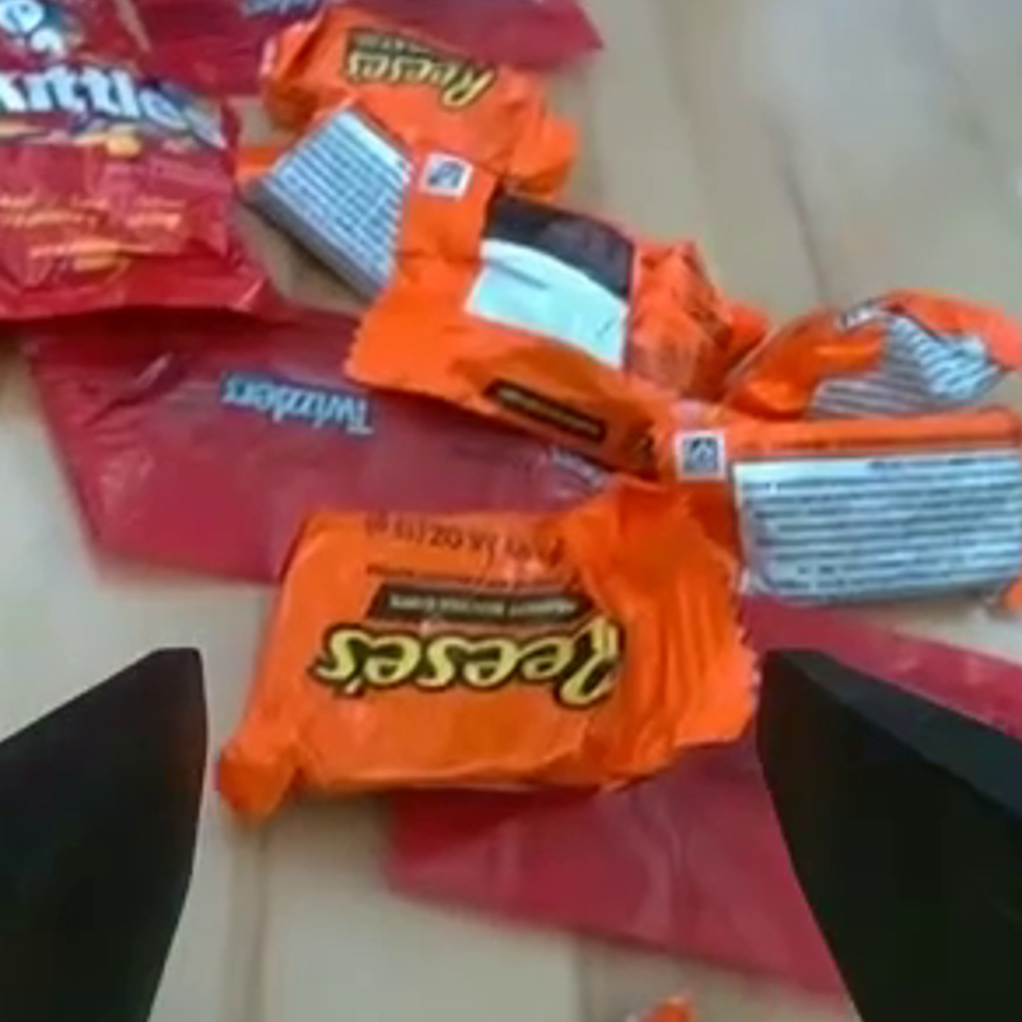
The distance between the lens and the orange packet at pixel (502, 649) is 162 millimetres.
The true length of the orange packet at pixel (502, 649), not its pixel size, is 64 millimetres.
